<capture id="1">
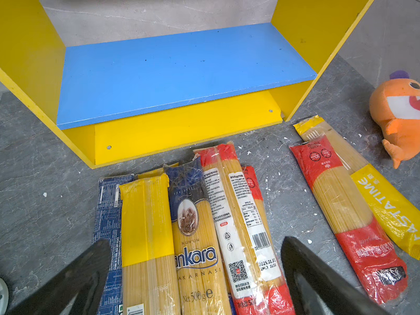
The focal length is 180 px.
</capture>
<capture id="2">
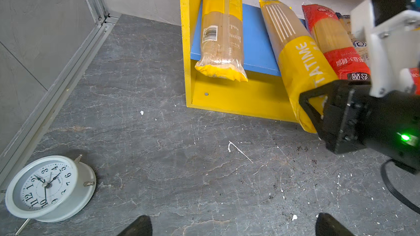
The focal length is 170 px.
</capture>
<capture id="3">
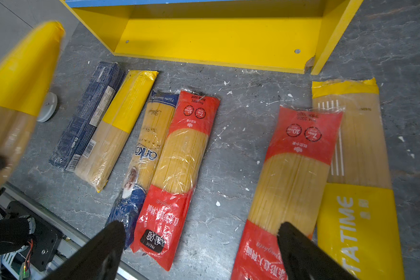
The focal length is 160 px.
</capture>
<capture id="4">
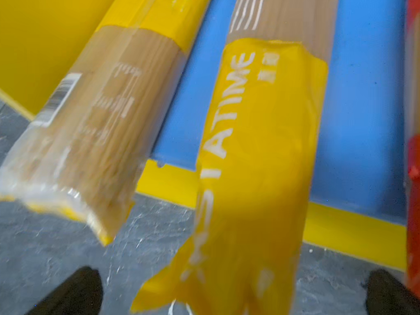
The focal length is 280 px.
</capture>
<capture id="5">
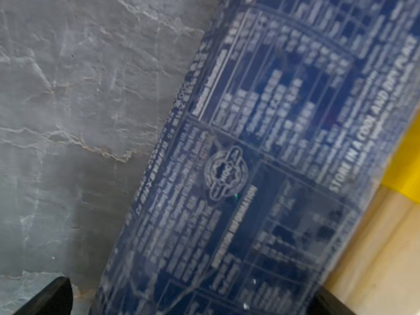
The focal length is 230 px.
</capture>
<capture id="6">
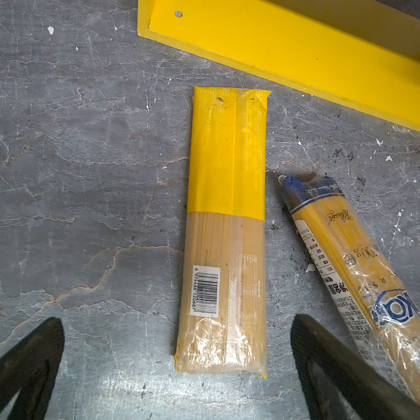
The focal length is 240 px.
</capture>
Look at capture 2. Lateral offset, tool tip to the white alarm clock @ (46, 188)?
left: 0.266 metres

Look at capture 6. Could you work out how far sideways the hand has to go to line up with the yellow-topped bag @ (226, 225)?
right: 0.047 metres

